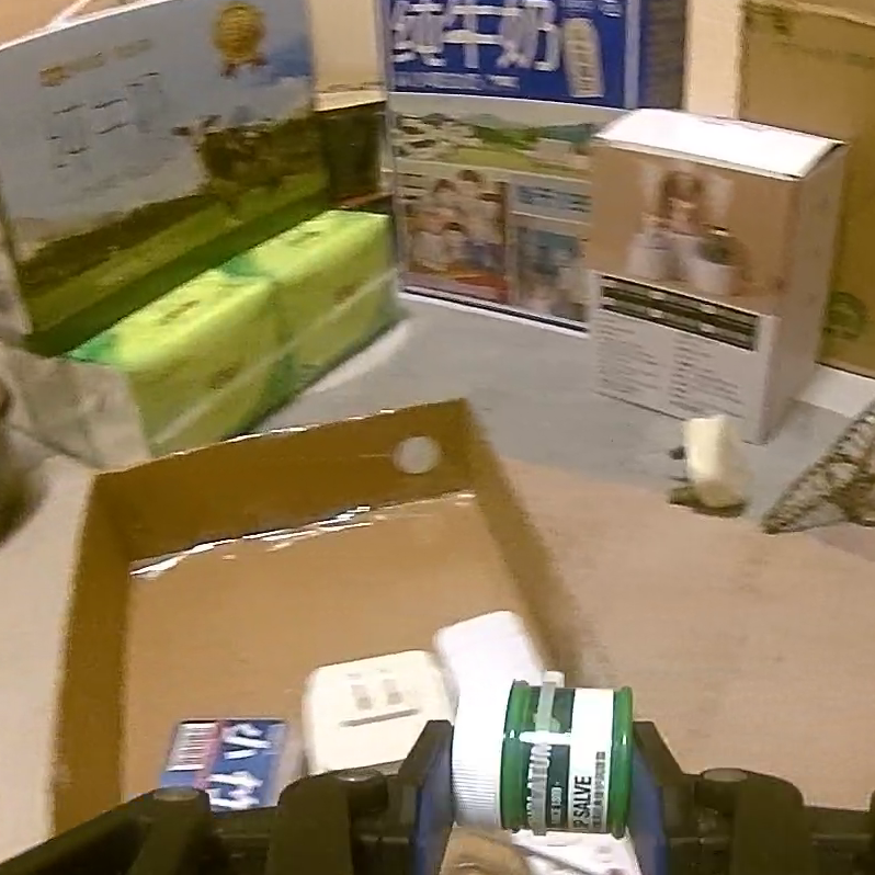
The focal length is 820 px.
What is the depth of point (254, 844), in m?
0.092
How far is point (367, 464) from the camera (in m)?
0.447
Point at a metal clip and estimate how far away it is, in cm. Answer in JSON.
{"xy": [834, 488], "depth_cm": 44.3}
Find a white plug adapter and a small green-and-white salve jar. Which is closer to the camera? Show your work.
White plug adapter: at (374, 707), depth ~ 32.4 cm
Small green-and-white salve jar: at (553, 756), depth ~ 13.3 cm
Depths: 13.3 < 32.4
Answer: small green-and-white salve jar
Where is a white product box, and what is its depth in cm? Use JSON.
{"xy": [706, 262], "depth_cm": 46.1}
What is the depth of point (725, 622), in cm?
40.4
